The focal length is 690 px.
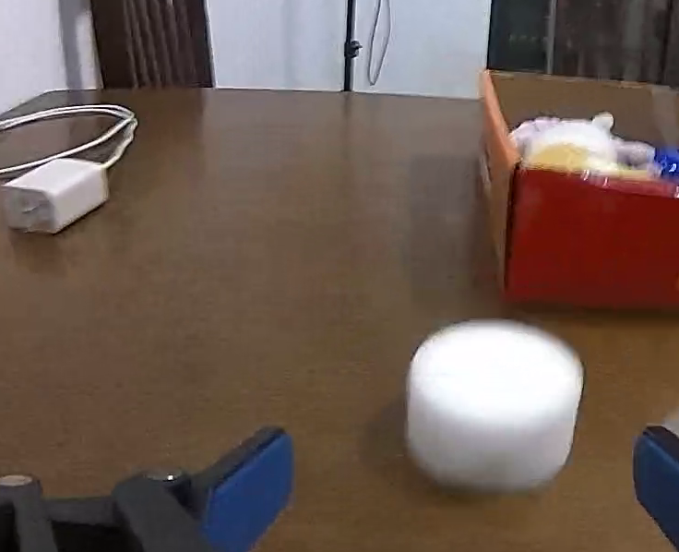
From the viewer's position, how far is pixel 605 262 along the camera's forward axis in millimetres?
310

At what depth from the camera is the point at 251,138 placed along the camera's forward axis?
1.867ft

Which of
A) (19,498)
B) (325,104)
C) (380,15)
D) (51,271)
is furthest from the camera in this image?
(380,15)

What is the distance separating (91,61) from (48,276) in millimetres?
622

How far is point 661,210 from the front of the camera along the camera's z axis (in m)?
0.293

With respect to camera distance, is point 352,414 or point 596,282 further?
point 596,282

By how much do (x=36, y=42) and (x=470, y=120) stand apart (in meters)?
0.522

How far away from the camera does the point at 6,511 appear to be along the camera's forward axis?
0.089 metres

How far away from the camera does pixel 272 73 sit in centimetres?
184.1

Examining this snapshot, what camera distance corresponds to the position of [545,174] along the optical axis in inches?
11.61

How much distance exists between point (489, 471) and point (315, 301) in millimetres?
141

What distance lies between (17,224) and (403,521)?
0.324 m

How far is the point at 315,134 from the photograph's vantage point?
0.573 meters

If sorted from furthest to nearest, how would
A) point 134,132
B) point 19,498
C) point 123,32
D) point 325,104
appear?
point 123,32 → point 325,104 → point 134,132 → point 19,498

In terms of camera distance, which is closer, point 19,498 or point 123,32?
point 19,498

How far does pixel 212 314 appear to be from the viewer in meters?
0.321

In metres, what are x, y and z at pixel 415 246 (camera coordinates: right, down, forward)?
(0.042, -0.016, 0.383)

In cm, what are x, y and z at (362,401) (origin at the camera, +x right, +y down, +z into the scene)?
(0.8, 4.8, 26.4)

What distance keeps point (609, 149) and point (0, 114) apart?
639mm

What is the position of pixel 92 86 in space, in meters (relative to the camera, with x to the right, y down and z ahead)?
(-0.345, -0.253, 0.882)

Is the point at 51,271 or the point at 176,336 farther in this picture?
the point at 51,271

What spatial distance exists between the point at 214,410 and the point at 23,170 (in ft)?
1.148

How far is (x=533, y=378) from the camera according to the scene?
220 millimetres
